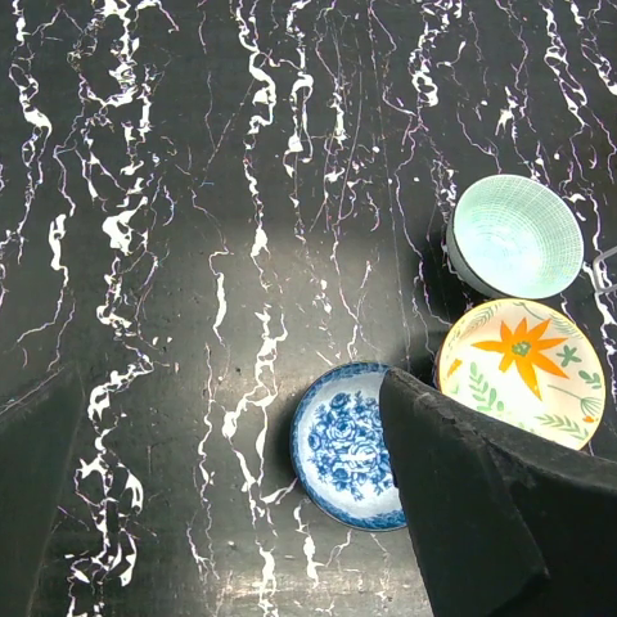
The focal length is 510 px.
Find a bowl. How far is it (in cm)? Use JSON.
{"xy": [514, 237], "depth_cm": 43.8}
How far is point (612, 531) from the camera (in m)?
0.063
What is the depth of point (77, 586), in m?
0.362
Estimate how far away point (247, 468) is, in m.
0.395
